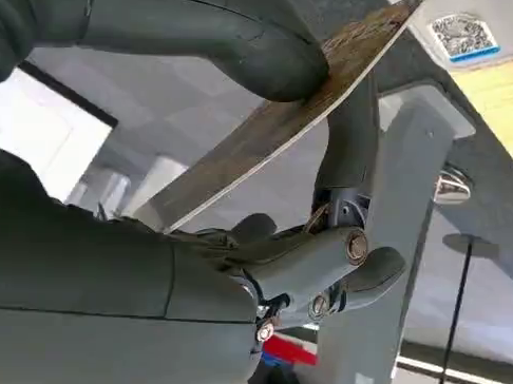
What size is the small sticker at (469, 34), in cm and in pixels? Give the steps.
Physical size ≈ 2.0 cm
Edge pixels: (443, 49), (486, 25)
Size in the image = √((486 − 443)² + (49 − 25)²) = 49 px
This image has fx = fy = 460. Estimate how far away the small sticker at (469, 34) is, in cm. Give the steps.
Distance = focal length × physical size / size in the image = 460 × 2.0 / 49 = 18.8 cm
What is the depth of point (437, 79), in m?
1.404
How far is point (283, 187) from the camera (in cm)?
255.7
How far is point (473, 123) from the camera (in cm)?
147.6
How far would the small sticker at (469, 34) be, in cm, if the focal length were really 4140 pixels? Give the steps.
Distance = focal length × physical size / size in the image = 4140 × 2.0 / 49 = 169.0 cm
